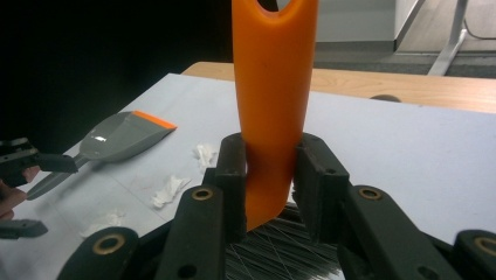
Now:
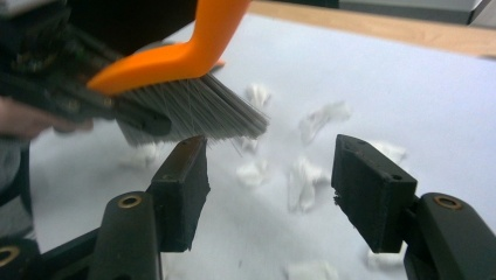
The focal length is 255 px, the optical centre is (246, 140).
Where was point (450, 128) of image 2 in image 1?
[354, 163]
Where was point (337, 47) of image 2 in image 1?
hidden
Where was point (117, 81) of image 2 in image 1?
moved
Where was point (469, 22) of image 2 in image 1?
[395, 49]
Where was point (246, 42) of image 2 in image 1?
[193, 104]
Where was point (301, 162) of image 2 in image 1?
hidden
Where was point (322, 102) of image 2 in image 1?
hidden
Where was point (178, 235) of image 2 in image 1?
on the gripper
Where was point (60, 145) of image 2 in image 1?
hidden
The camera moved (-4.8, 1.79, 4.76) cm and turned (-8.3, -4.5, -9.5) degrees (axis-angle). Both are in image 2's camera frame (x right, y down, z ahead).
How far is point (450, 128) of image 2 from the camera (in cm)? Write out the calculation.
Same point in image 1: (354, 163)
Lens distortion: small
Without the rotation = (354, 163) rotated by (8.3, 4.5, 9.5) degrees = (375, 146)
Shift in x = 375 - 450 = -75 px
Pixels from centre = 375 - 246 = 129 px
Depth = (focal length * move right - pixels from centre * move ahead) / shift = (255 * (-4.8) - 129 * 4.76) / (-75) = (-1224 - 614.04) / (-75) = -1838.04 / (-75) = 24.5 cm
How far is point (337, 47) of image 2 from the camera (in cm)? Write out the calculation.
Same point in image 1: hidden, so can't triangulate
Depth by eye ~ 38.0 cm
